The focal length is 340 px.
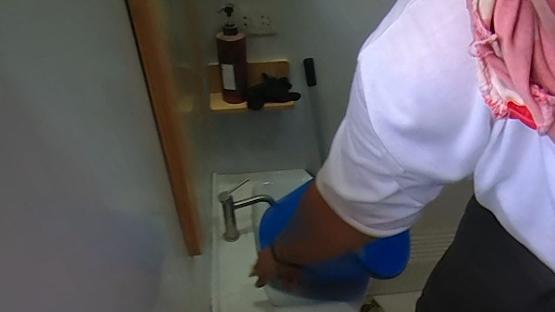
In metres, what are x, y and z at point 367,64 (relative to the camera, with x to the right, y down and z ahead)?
(0.063, -0.064, 0.237)

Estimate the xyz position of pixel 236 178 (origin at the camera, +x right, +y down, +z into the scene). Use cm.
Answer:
(-14.3, 7.9, 116.9)

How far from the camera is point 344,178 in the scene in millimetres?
334

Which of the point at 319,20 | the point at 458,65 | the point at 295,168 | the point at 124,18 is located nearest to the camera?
the point at 458,65

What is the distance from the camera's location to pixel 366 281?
2.674 feet

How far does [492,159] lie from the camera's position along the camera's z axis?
21.3 centimetres

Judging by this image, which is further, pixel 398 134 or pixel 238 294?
pixel 238 294

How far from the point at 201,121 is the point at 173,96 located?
5.70 inches

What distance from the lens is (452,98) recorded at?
0.671 feet

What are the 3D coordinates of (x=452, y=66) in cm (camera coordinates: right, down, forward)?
(10.1, -5.2, 19.5)

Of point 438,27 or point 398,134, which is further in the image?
point 398,134

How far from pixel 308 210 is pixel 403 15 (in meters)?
0.384

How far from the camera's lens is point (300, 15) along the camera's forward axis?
874 mm

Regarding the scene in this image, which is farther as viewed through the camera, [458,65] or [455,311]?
[455,311]

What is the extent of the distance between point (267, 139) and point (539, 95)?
995 mm

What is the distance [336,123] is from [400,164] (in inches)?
32.80

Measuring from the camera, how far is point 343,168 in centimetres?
33.7

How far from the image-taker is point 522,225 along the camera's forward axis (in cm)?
22.7

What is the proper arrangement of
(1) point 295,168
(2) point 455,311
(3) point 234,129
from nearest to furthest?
(2) point 455,311
(3) point 234,129
(1) point 295,168

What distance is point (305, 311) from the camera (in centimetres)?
78.7

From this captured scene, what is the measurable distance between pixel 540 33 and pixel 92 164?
638 millimetres

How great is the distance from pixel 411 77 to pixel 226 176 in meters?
0.979

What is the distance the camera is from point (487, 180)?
22.7 cm
